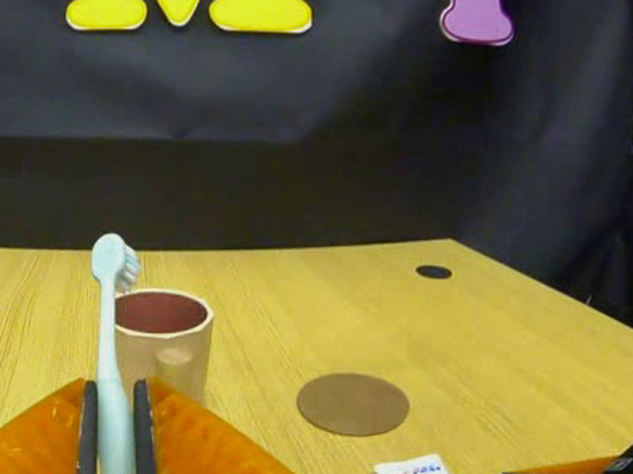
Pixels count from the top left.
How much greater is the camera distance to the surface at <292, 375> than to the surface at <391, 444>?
Approximately 0.078m.
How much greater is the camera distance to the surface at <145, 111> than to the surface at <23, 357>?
Approximately 0.241m.
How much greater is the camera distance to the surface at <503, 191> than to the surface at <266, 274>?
Approximately 0.190m.
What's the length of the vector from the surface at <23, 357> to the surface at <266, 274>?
Approximately 0.333m.
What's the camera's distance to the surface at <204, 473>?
Approximately 0.088m.
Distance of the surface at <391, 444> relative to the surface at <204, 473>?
Approximately 0.293m.
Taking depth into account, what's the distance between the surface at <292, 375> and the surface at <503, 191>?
Approximately 0.572m.
